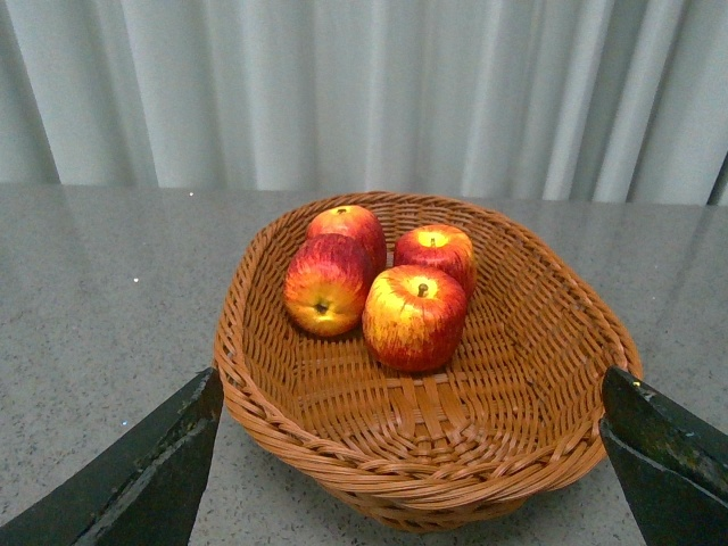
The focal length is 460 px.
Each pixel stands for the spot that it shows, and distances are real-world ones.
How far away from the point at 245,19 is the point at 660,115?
57.2 centimetres

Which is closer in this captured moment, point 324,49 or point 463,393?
point 463,393

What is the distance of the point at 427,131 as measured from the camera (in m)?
0.661

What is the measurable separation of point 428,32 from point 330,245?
1.369 feet

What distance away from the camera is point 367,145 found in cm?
64.2

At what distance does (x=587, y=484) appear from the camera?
247 millimetres

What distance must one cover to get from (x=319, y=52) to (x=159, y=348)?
1.509 feet

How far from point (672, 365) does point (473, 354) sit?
0.511 ft

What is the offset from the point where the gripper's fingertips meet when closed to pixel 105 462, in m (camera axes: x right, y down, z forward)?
(-0.049, 0.007, -0.032)

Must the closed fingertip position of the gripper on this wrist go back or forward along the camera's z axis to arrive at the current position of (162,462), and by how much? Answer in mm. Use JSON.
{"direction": "back", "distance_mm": 28}

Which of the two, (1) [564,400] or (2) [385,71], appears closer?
(1) [564,400]

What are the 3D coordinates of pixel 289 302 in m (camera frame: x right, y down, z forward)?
(-0.053, 0.016, 0.323)

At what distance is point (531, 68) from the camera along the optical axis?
1.997ft

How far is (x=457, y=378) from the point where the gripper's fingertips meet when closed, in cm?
21.6

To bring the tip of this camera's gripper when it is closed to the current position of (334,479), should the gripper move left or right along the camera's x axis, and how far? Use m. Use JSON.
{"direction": "left", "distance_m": 0.020}

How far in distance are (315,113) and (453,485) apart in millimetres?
586

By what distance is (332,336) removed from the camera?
336mm

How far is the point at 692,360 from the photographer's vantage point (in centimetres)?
34.8

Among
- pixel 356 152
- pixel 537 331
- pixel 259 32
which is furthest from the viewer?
pixel 356 152

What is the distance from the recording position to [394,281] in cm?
29.6

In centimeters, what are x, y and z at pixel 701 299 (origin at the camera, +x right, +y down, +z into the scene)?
(31.9, 1.9, 42.5)

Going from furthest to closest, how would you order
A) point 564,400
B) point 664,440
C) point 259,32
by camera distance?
1. point 259,32
2. point 564,400
3. point 664,440

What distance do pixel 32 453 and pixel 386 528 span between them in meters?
0.208

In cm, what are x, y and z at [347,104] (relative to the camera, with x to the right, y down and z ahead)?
(-2.3, -24.6, 63.5)

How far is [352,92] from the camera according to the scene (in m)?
0.624

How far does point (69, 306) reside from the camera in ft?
1.299

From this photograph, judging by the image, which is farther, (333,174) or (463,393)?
(333,174)
